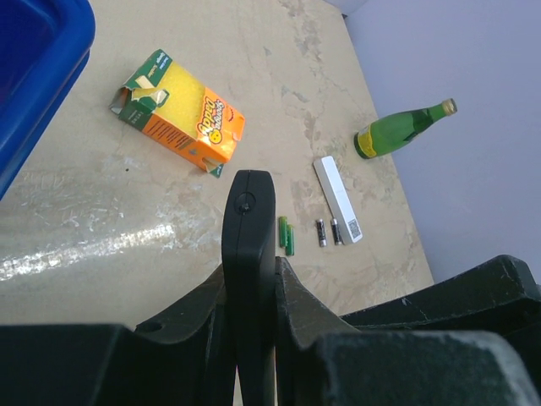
How much farther than the spot at pixel (278, 237) is the spot at pixel (363, 187) from the camera in inches? A rough figure will do. Digits only.
8
how far between the spot at pixel (363, 187) and the spot at pixel (278, 237)
Use inches. A rough figure will do. Digits only.
10
Estimate the distance between the camera and the spot at pixel (270, 74). Use inches. A rough figure will do. Digits only.
21
What's the z-distance of the spot at pixel (248, 363) from the camera in inches? A rough figure will do. Digits only.
4
In this picture, how far from the camera is the spot at pixel (88, 200) in inches? A rough figure will do. Digits only.
12
